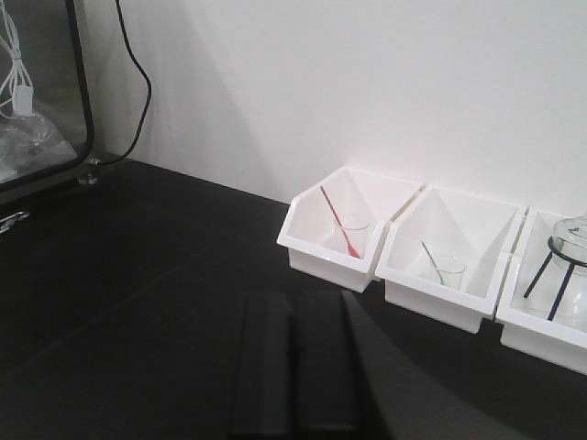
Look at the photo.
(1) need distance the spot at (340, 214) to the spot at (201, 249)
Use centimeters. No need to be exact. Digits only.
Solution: 25
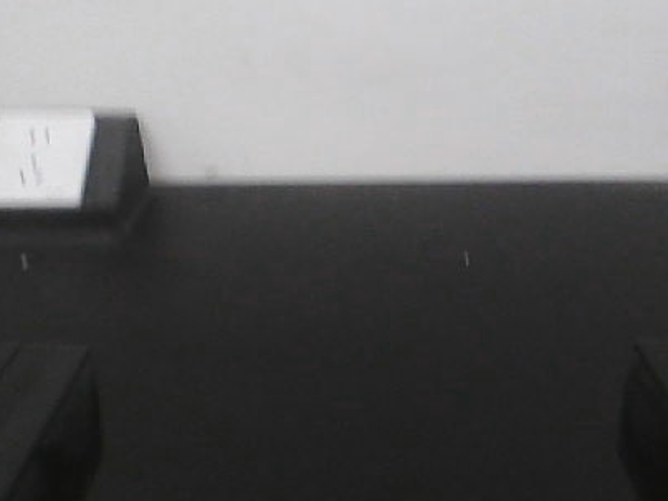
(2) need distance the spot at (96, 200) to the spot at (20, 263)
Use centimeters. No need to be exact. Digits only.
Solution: 7
